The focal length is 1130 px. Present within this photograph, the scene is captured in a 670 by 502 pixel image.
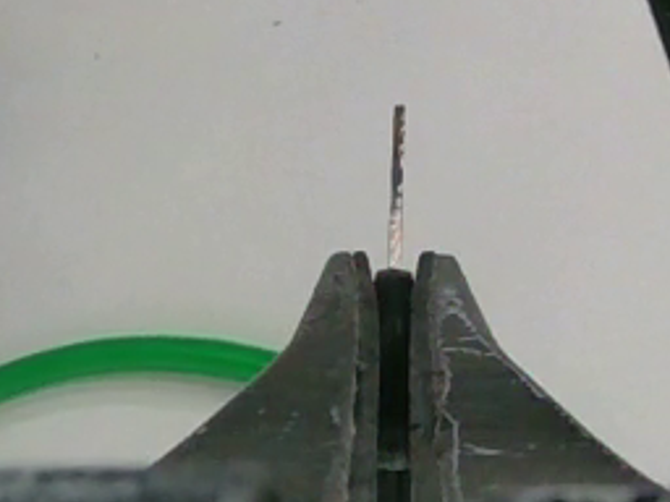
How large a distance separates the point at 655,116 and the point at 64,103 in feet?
0.648

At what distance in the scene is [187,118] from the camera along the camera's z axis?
37.6 centimetres

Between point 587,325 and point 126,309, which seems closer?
point 587,325

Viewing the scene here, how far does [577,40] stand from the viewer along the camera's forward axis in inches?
13.61

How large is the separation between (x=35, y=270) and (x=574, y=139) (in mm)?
183

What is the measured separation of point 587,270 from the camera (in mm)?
339

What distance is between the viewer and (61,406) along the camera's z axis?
37.8cm

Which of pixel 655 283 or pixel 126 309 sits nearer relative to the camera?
pixel 655 283

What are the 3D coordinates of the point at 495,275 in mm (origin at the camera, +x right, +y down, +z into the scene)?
(50, 7, 346)

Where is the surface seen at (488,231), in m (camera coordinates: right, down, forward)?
(0.048, -0.007, 0.348)

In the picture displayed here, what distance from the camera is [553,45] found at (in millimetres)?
347

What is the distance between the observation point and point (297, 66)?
1.209 feet

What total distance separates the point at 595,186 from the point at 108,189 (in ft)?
0.525

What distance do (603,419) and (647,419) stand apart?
13mm

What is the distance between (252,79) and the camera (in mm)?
372

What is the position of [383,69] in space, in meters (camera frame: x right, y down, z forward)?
(0.016, -0.059, 0.361)

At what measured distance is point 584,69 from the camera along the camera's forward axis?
0.344 metres

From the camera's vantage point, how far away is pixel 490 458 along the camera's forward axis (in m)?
0.083

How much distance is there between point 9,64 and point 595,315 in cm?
21.7
